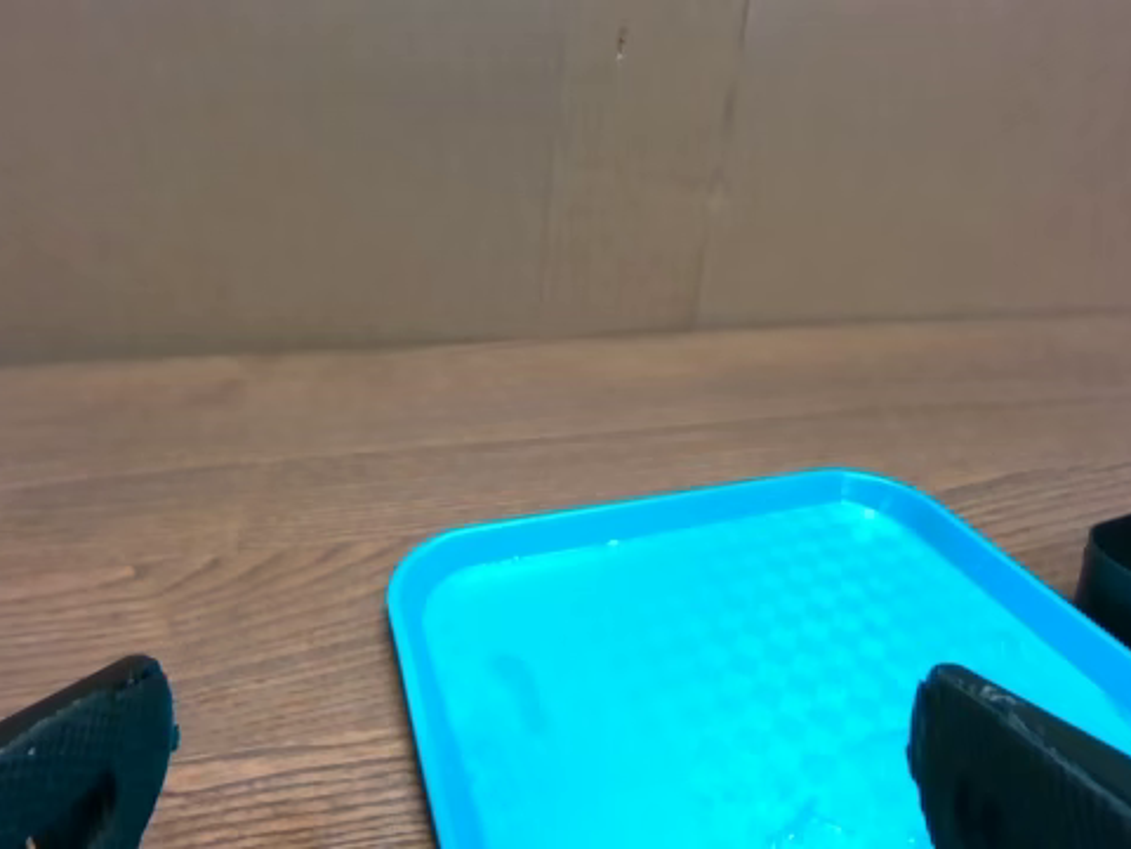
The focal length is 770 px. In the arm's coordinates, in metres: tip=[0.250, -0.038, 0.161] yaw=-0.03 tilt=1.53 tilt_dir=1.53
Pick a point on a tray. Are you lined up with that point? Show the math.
Tray: at (731, 616)
Going straight down, the gripper lands: below the image
Gap right in the image ≈ 0.101 m
Gap up in the image ≈ 0.204 m
Image right, in the arm's axes = (cos(yaw), sin(yaw)) = (cos(-0.03), sin(-0.03)) = (1.000, -0.030)
Image up, in the arm's axes = (-sin(yaw), cos(yaw)) = (0.030, 1.000)
Move = gap right × image right + gap up × image up = 0.101 × (1.000, -0.030) + 0.204 × (0.030, 1.000) = (0.107, 0.201) m
New position = tip + move = (0.250, -0.038) + (0.107, 0.201) = (0.357, 0.163) m
Distance to move = √(0.107² + 0.201²) = 0.228 m
Lined up (within 0.02 m)? 0.228 ≥ 0.02, so no
